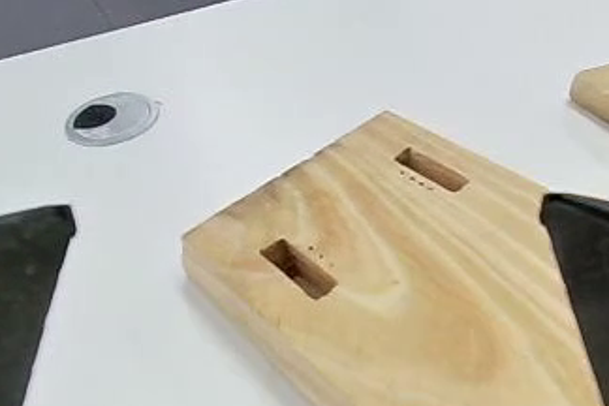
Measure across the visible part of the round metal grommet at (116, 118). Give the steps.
Physical size ≈ 6.1 cm
Edges: (65, 131), (158, 108)
Apparent size = sqrt((158 - 65)^2 + (131 - 108)^2) = 96 px
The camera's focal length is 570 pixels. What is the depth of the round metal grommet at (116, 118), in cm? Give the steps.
Depth = focal length * physical size / apparent size = 570 * 6.1 / 96 = 36.2 cm
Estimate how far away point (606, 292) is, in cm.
8.0
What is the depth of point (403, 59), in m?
0.407
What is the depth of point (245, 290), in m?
0.226
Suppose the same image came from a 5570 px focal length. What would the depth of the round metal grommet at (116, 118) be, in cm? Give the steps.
Depth = focal length * physical size / apparent size = 5570 * 6.1 / 96 = 353.9 cm
